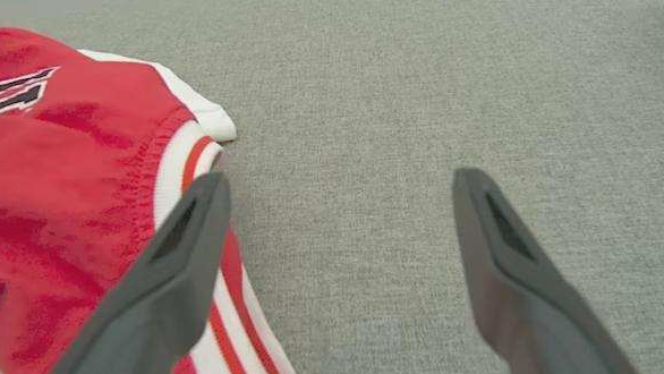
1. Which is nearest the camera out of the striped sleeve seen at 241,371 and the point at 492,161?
The striped sleeve seen at 241,371
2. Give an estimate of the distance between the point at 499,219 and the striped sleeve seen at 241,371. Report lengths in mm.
88 millimeters
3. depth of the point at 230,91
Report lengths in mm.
293 millimeters
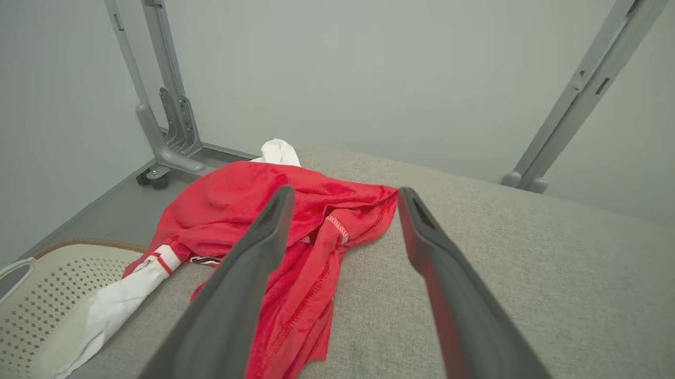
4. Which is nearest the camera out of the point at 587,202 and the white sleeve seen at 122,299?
The white sleeve seen at 122,299
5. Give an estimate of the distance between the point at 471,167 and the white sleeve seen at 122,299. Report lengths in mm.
733 millimeters
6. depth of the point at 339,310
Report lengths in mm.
217 millimeters
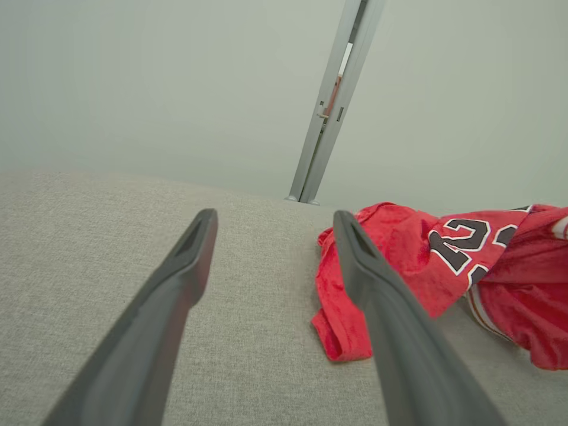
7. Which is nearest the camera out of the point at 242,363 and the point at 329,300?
The point at 242,363
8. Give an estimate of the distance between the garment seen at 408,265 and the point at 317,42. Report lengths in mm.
551 millimeters
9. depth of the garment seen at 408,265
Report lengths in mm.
279 millimeters
